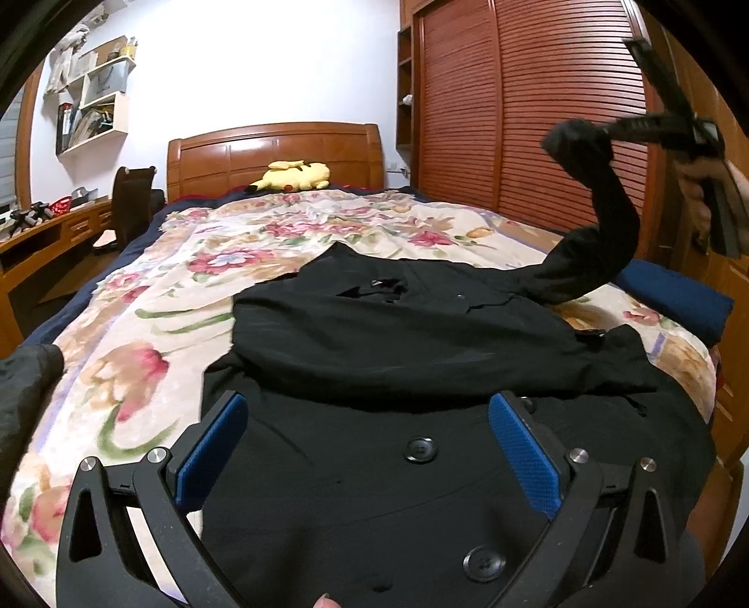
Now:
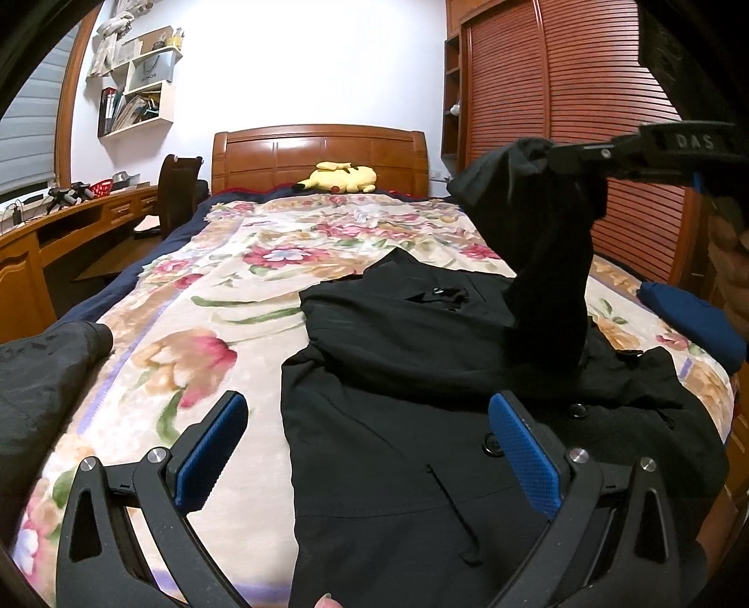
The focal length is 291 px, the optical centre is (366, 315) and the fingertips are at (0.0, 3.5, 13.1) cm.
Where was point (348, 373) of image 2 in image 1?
[267, 378]
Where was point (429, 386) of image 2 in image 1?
[345, 387]
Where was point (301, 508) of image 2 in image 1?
[206, 517]
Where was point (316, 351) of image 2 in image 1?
[235, 357]
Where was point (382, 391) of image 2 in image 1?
[300, 395]
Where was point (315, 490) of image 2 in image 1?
[221, 499]
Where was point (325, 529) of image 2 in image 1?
[225, 538]
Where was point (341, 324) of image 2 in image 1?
[261, 327]
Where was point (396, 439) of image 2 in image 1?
[307, 446]
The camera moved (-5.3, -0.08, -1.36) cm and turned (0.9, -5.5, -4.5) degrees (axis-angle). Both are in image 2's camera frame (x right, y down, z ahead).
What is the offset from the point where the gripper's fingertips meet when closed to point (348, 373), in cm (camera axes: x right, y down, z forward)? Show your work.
Match in image 1: (267, 378)
Lens distortion: too large to triangulate
Depth ≈ 25.9 cm
Right of the camera = (x − centre x) × depth / focal length = (348 − 366) × 25.9 / 291 = -1.6 cm
Down from the camera = (y − centre y) × depth / focal length = (373 − 315) × 25.9 / 291 = 5.2 cm
Offset = (right, down, depth) − fingertips = (-1.6, 5.2, 25.9) − (0.0, 3.5, 13.1) = (-1.6, 1.7, 12.8) cm
Between the fingers? no
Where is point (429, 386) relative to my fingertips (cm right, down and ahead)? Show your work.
Match in image 1: (345, 387)
Lens distortion: small
Without the rotation = (345, 387) rotated by (-0.9, 5.5, 4.5) degrees = (367, 391)
Parallax in x = 367 − 429 = -62 px
Pixels from centre = 367 − 366 = 1 px
Depth = (focal length × move right − pixels from centre × move ahead) / parallax = (291 × (-5.3) − 1 × (-1.36)) / (-62) = (-1542.3 − (-1.36)) / (-62) = -1540.94 / (-62) = 24.9 cm
Right of the camera ≈ 5.6 cm
Down from the camera ≈ 6.3 cm
Offset = (right, down, depth) − fingertips = (5.6, 6.3, 24.9) − (0.0, 3.5, 13.1) = (5.6, 2.8, 11.8) cm
Between the fingers? no
